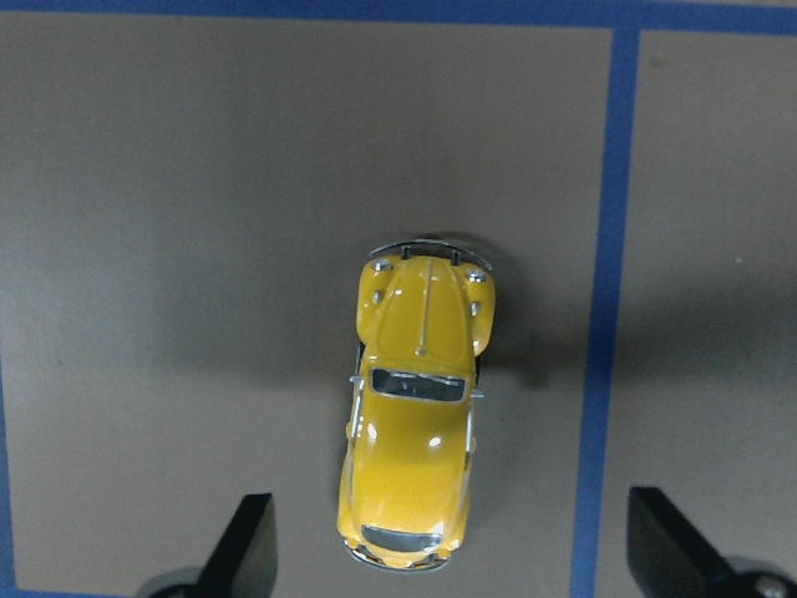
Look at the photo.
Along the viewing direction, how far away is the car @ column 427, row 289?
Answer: Close to 19.3 cm.
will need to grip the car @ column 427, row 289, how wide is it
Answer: The car @ column 427, row 289: about 4.1 cm.
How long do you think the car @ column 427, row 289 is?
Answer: I make the car @ column 427, row 289 about 12.1 cm.
